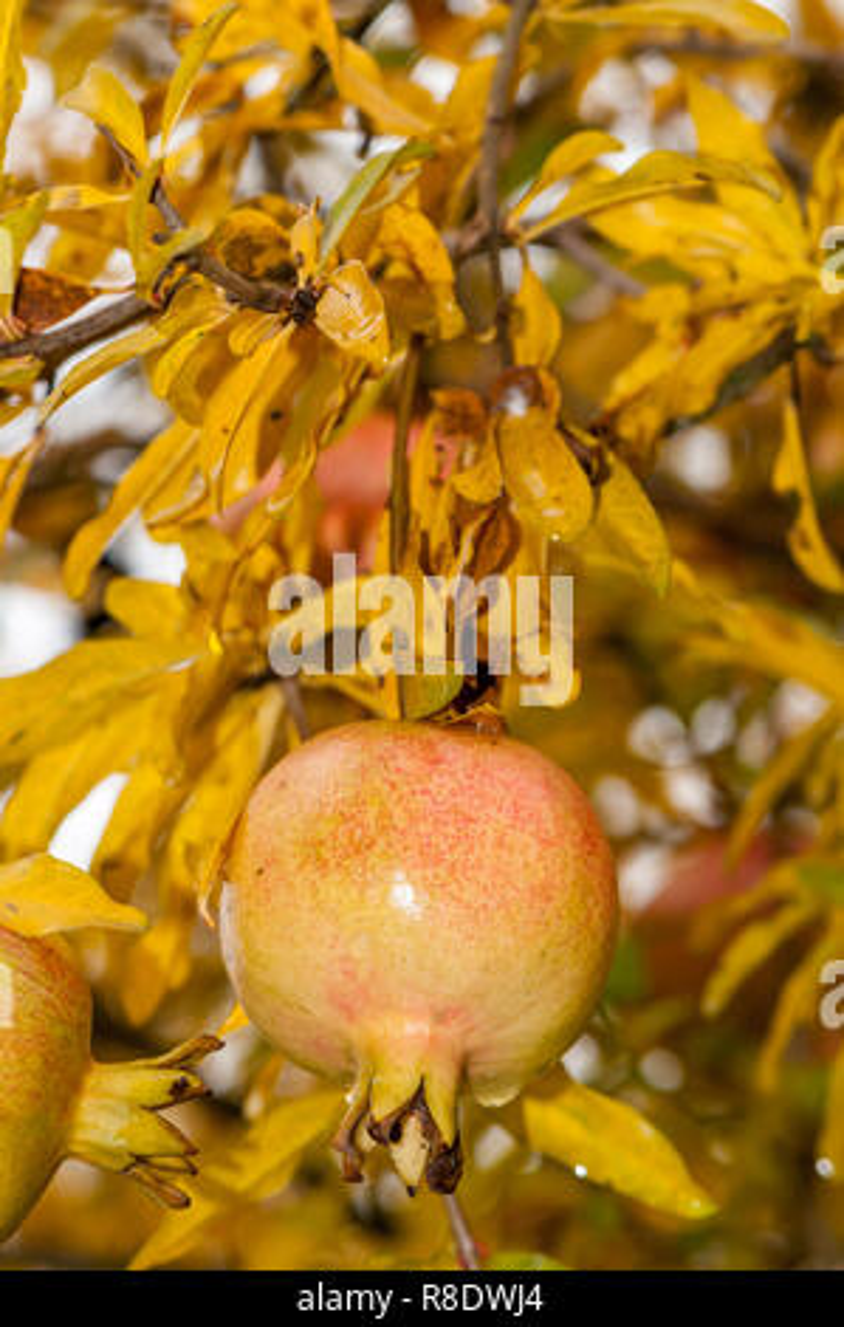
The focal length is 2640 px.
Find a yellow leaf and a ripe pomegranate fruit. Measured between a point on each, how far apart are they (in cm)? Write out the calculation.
Yellow leaf: pixel (650, 184), depth ~ 60.6 cm
Ripe pomegranate fruit: pixel (419, 927), depth ~ 55.0 cm
Gap in the image plane ~ 17.3 cm
Depth gap = 60.6 - 55.0 = 5.6 cm
Straight-line distance = sqrt(gap in the image plane**2 + depth gap**2) = sqrt(17.3**2 + 5.6**2) = 18.2 cm
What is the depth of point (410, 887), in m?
0.553
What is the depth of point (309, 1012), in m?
0.562
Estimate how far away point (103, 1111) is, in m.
0.586
